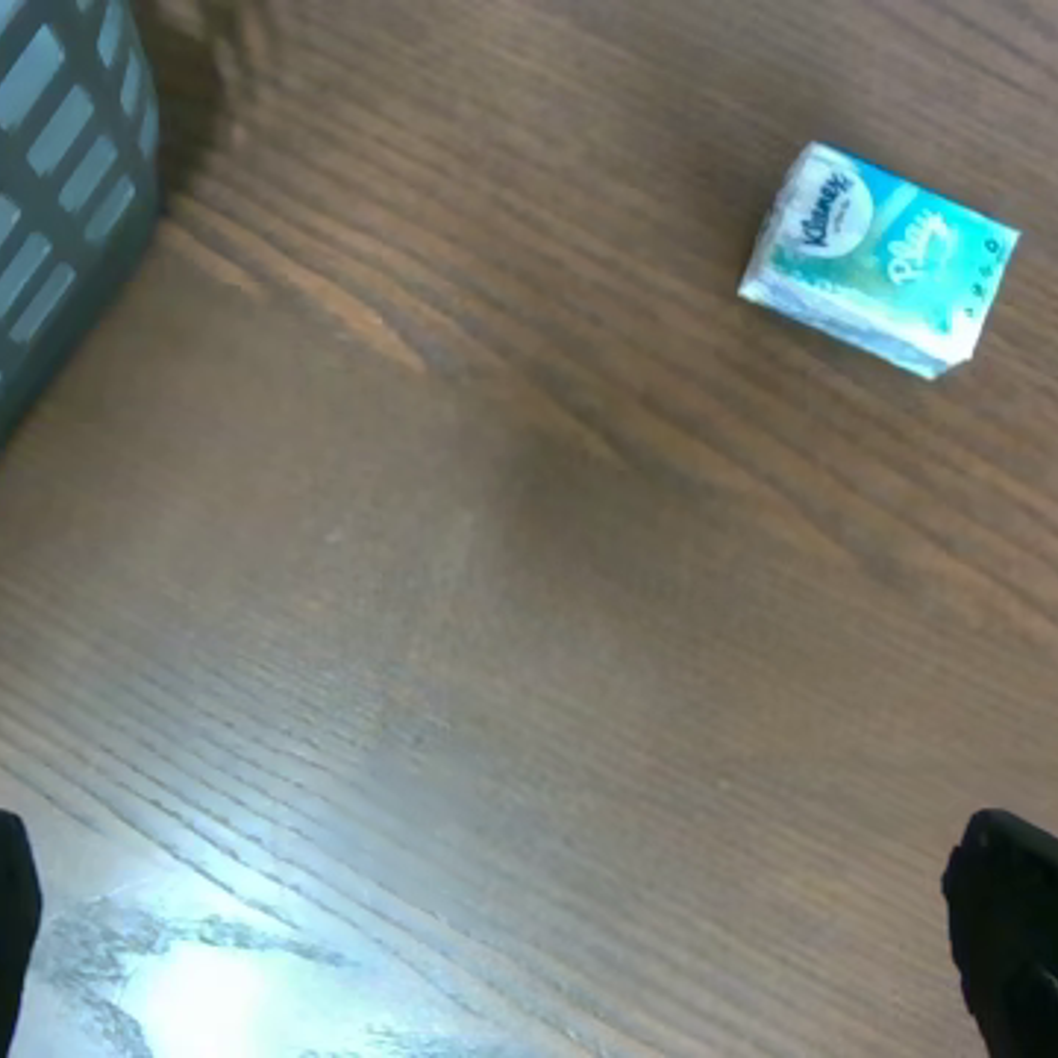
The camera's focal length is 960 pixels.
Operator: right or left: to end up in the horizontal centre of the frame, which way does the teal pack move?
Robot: left
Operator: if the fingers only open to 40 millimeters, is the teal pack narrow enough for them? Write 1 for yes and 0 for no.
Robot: 0
